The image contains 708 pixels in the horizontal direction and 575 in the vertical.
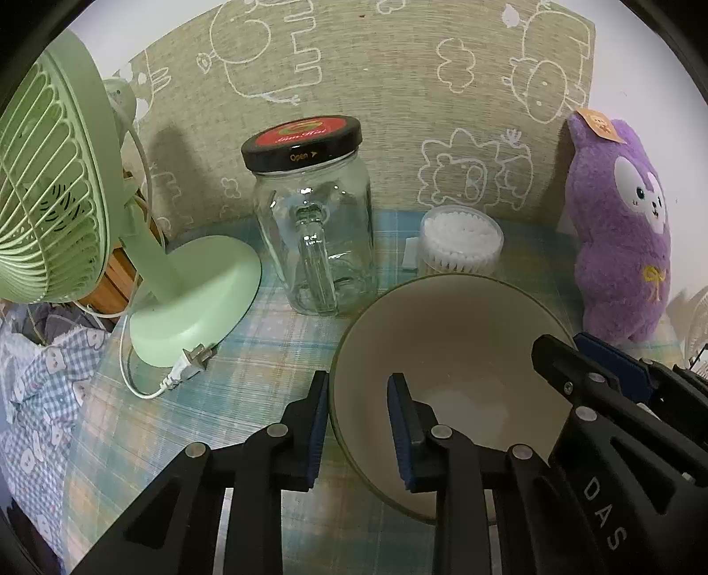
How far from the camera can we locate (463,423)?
128 millimetres

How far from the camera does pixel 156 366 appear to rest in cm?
19.7

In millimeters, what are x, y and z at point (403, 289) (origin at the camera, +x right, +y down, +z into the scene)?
(24, -10, 140)

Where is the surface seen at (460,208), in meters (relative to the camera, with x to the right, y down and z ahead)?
(0.072, -0.069, 0.171)

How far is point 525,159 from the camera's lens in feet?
0.666

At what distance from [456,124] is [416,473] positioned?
26.2 cm

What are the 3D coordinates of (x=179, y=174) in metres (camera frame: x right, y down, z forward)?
(-0.224, -0.169, 0.258)

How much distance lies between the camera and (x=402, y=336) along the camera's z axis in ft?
0.463

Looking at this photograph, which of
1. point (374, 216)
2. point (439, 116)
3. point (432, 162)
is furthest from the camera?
point (374, 216)

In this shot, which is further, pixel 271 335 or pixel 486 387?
pixel 271 335

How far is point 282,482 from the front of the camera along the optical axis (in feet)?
0.209

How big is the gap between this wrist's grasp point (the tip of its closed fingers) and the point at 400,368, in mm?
25

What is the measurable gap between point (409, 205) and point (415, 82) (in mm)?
134

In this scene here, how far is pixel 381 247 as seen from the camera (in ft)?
0.837

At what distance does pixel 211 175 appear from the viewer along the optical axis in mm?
262

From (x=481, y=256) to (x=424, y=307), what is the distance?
0.165ft

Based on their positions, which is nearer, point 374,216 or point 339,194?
point 339,194

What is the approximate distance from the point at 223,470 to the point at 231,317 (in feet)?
0.575

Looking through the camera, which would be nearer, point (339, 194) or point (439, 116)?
point (339, 194)

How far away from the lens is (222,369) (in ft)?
0.642

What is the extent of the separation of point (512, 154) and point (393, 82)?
0.436ft

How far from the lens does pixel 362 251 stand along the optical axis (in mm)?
167

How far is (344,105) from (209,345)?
0.793 ft

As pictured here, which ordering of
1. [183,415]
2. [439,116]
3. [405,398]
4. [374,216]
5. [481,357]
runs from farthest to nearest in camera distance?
[374,216] > [439,116] > [183,415] > [481,357] > [405,398]

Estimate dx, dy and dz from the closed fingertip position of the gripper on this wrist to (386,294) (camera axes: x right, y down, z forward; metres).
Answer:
(0.015, -0.042, 0.007)

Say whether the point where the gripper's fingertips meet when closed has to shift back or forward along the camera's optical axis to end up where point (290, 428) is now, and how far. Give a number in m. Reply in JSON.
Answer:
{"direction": "back", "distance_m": 0.052}

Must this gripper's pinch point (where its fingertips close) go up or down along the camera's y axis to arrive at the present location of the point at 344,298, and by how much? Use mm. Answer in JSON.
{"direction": "up", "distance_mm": 42}
